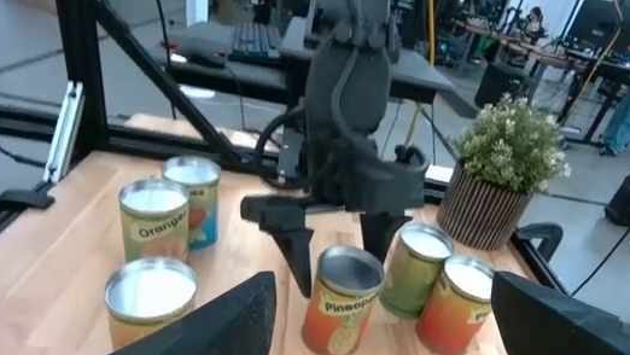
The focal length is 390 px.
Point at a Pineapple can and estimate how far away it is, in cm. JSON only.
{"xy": [345, 300], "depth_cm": 35.9}
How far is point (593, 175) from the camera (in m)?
3.876
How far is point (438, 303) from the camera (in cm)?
42.2
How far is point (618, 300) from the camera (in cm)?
219.1
